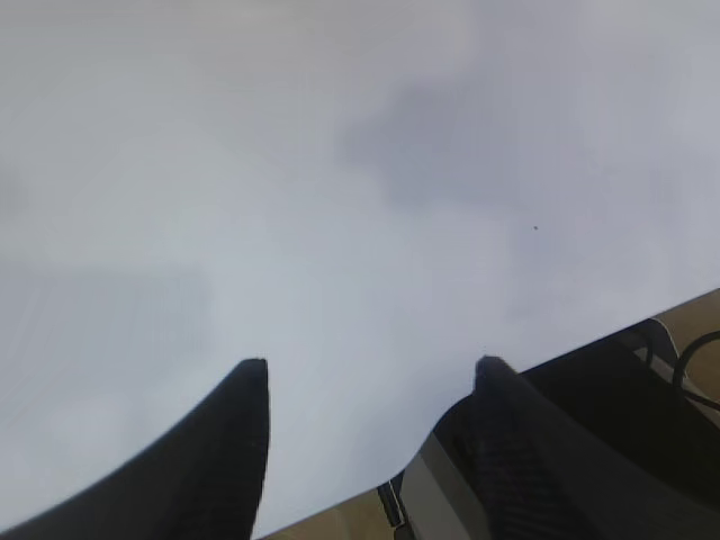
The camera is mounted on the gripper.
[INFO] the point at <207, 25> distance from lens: 0.306 m.
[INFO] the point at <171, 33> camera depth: 0.304 m.
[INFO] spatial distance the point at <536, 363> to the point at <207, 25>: 0.258 m.
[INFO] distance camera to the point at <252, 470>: 0.104 m.
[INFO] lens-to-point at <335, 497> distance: 0.295 m.
